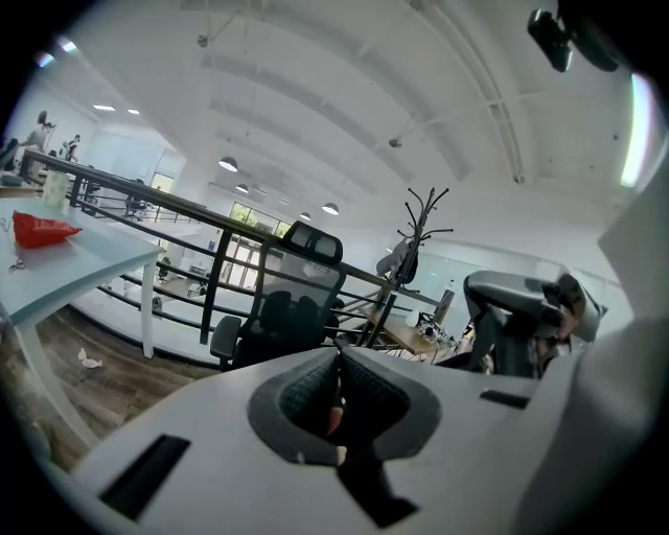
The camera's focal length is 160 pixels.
<question>Find the distance between the surface at <424, 161> and the surface at <466, 289>. Use feet. Answer in JSON.</question>
<answer>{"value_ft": 12.3}</answer>
<question>The surface at <320, 136> to the surface at <359, 121>, how far? Use feet. Answer in JSON.</question>
<answer>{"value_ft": 3.4}</answer>
<question>Tell me the distance between the camera and the surface at <309, 291>. Use feet. Answer in JSON.</question>
<answer>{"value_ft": 2.9}</answer>
